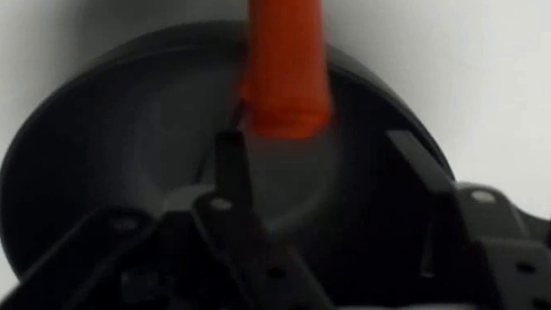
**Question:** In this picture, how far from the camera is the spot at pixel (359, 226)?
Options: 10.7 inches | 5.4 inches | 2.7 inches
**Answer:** 10.7 inches

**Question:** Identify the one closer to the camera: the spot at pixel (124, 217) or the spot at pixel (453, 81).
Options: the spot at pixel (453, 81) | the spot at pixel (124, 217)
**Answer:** the spot at pixel (124, 217)

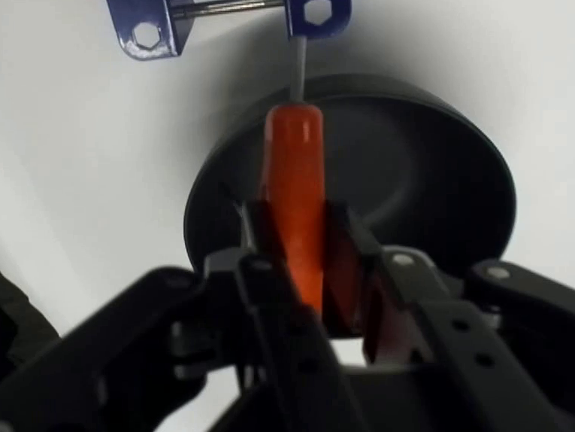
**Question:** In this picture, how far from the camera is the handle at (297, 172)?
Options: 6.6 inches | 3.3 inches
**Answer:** 6.6 inches

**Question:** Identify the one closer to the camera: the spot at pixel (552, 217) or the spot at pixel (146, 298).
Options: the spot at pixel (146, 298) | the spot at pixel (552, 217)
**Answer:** the spot at pixel (146, 298)

